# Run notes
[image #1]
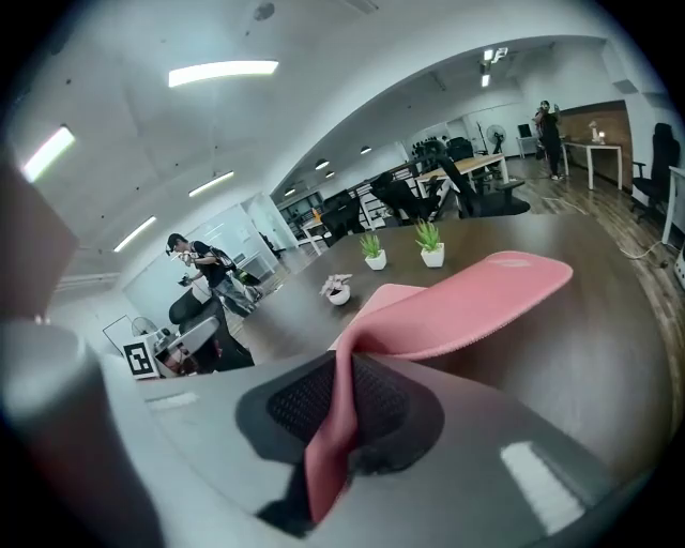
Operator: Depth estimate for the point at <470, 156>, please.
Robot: About 2.09 meters
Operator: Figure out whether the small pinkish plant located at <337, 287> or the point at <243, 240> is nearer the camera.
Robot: The small pinkish plant located at <337, 287>
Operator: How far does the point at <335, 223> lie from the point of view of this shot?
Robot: About 1.83 meters
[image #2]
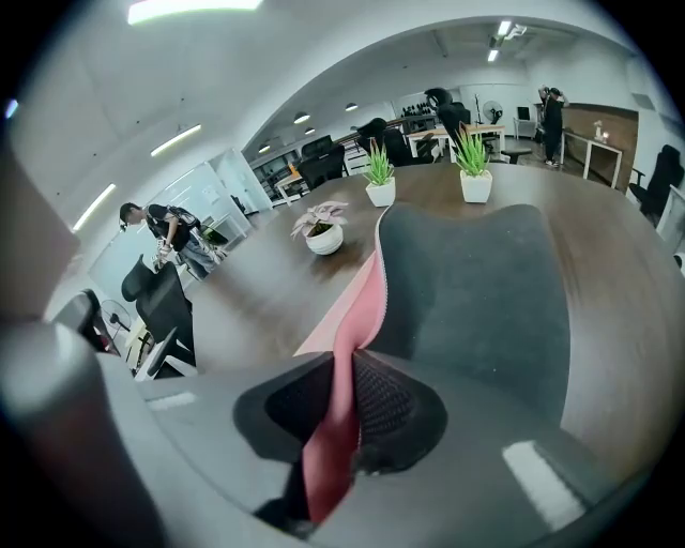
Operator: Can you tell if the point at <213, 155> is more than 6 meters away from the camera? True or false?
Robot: False
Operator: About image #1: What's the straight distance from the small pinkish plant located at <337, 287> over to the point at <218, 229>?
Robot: About 4.91 meters
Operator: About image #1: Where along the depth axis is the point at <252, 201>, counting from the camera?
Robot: About 4.65 meters
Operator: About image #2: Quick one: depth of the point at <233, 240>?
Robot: About 3.60 meters
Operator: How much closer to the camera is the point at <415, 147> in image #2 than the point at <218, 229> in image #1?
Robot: 1.92 meters
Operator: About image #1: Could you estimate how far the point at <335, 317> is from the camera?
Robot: About 0.42 meters
